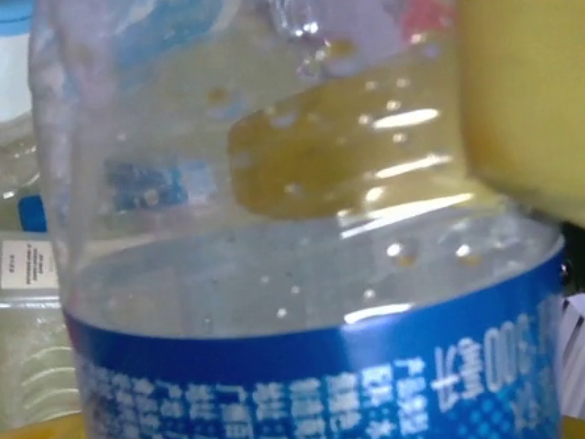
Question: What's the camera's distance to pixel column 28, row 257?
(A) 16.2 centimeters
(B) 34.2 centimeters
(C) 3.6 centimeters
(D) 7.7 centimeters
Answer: B

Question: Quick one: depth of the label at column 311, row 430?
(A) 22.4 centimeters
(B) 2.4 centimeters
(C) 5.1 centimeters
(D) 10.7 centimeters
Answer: C

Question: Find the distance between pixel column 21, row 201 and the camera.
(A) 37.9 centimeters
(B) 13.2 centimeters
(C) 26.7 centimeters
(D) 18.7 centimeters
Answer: A

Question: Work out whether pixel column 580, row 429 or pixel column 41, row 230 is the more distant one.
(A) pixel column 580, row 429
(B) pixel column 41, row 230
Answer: B

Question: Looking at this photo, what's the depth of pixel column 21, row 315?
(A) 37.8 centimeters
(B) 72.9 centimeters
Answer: A

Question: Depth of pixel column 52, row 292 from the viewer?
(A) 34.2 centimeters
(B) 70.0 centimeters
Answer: A

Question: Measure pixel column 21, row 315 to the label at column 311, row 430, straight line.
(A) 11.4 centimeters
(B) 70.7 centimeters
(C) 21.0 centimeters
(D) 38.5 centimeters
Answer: D

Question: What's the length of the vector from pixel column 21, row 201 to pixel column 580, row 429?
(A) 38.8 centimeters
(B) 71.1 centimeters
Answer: A

